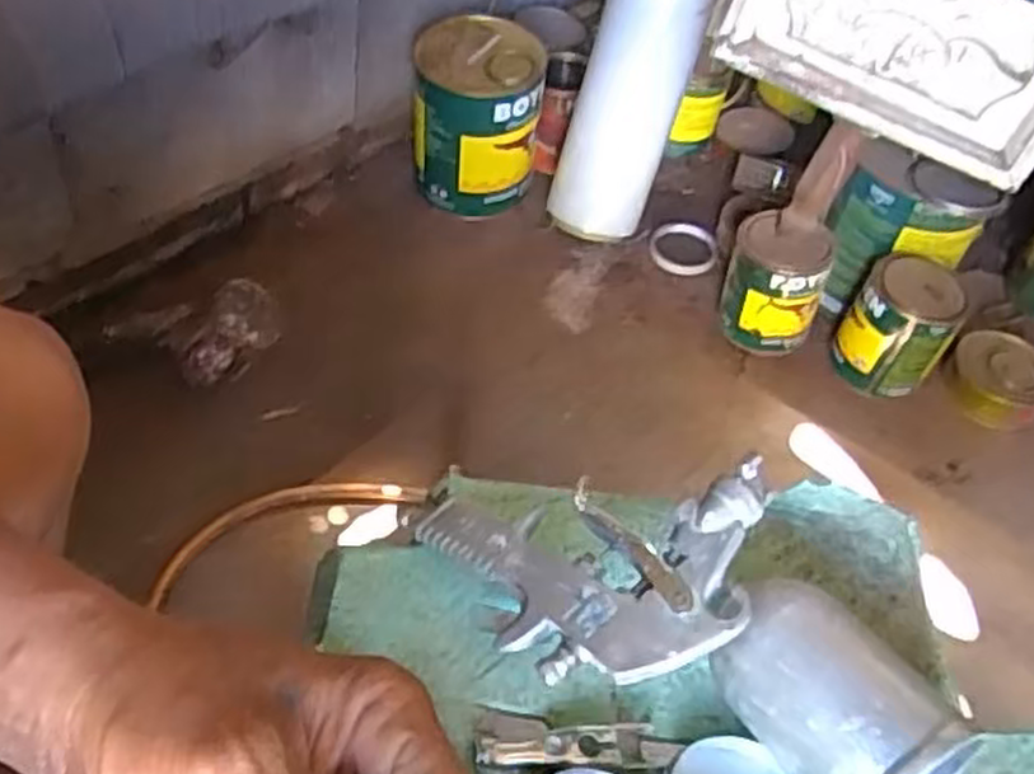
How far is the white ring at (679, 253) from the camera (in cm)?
125.4
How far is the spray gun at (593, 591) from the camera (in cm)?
48.3
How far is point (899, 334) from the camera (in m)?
1.022
